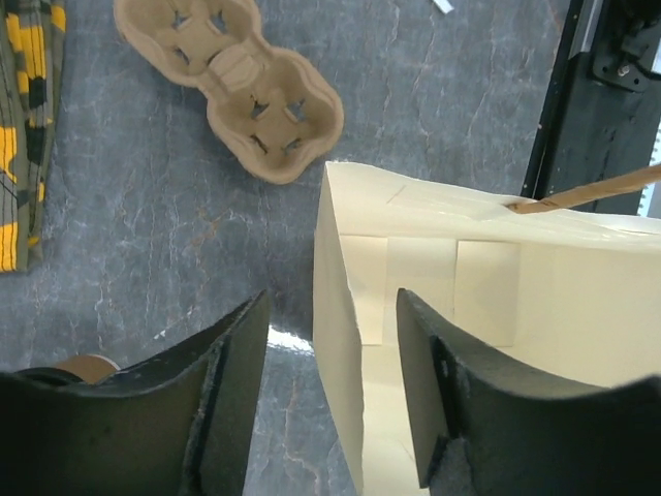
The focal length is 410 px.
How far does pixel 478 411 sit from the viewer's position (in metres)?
0.061

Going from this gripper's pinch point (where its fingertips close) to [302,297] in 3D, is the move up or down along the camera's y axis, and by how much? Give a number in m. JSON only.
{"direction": "down", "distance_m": 0.028}

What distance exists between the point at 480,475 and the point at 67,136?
0.425 meters

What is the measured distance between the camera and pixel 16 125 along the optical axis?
0.327 meters

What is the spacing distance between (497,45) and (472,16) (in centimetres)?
4.0

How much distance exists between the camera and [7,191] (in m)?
0.325

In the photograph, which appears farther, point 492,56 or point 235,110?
point 492,56

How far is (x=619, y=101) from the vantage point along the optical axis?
0.442 metres

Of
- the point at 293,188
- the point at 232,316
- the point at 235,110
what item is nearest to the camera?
the point at 232,316

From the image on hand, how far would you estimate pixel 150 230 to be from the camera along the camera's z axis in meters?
0.377

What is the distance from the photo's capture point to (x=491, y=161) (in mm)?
425

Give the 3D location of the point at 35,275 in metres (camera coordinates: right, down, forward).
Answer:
(-0.273, 0.024, 0.363)

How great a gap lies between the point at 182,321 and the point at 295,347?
0.111 meters

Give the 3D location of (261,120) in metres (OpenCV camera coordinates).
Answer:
(-0.071, -0.123, 0.385)

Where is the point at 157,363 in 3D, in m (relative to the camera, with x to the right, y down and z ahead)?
(-0.037, 0.024, 0.083)

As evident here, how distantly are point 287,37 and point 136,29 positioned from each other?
0.441 ft

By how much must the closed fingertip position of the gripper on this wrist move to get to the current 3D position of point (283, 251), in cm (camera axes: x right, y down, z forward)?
(-5.0, -1.6, 24.6)

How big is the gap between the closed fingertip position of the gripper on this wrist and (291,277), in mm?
251

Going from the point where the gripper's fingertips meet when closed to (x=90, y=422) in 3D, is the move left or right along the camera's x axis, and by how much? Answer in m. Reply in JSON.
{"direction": "left", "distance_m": 0.026}

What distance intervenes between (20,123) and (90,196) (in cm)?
7.6

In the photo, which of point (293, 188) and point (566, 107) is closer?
point (293, 188)

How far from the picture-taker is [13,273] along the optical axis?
0.360 m

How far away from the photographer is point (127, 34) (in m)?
0.328

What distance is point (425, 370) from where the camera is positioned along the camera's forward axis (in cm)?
9.6

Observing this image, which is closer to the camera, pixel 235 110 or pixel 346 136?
pixel 235 110

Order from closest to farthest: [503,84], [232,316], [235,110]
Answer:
[232,316] < [235,110] < [503,84]

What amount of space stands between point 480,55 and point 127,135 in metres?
0.362
